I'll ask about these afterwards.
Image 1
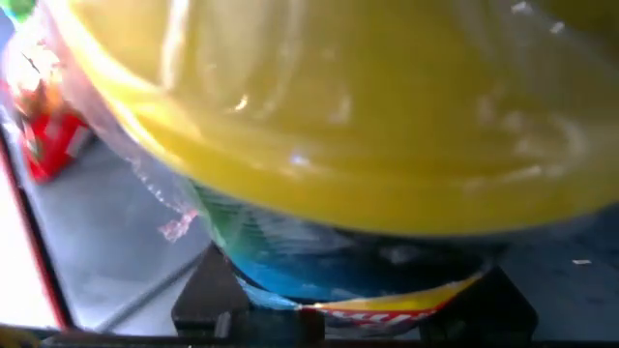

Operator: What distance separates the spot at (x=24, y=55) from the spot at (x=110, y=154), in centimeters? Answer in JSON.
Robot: {"value_cm": 11}
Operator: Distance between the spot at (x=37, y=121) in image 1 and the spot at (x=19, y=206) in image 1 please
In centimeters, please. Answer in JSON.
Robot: {"value_cm": 8}
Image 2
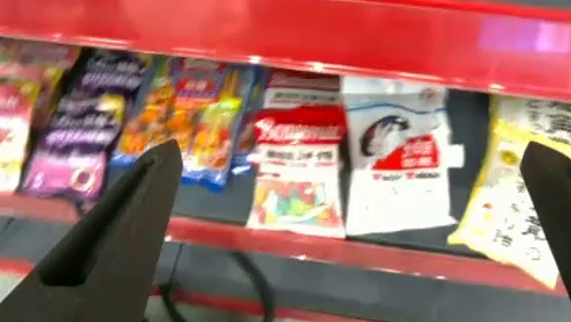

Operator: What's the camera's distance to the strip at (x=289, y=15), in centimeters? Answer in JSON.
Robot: {"value_cm": 20}
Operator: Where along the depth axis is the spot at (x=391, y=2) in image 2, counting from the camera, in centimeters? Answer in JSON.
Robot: {"value_cm": 19}
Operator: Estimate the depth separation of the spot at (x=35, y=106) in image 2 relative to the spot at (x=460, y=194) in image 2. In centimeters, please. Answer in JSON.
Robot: {"value_cm": 9}
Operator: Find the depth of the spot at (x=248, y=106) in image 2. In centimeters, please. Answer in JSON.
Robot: {"value_cm": 64}
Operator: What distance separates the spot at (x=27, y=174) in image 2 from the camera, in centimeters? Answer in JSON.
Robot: {"value_cm": 65}
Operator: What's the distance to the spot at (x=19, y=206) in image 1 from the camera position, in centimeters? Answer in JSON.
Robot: {"value_cm": 29}
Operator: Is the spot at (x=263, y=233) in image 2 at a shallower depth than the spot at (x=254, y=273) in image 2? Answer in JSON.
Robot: {"value": true}
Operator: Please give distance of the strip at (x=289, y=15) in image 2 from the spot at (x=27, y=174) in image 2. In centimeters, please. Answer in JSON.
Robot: {"value_cm": 58}
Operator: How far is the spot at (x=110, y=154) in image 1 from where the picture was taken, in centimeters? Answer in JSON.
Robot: {"value_cm": 32}
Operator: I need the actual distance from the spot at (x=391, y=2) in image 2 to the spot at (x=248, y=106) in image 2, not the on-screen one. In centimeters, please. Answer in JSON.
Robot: {"value_cm": 46}
